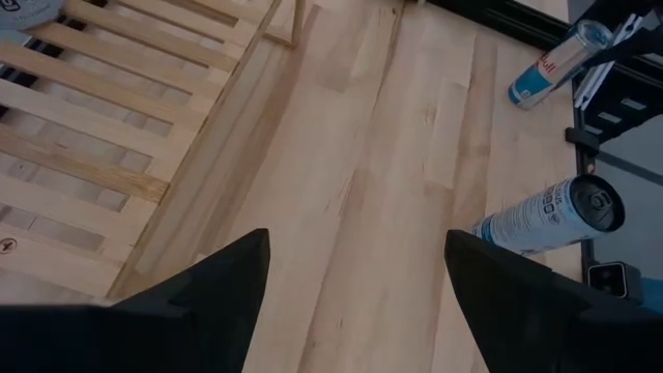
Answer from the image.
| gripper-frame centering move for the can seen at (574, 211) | right by 20 centimetres; down by 6 centimetres |
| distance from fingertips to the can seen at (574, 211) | 26 centimetres |
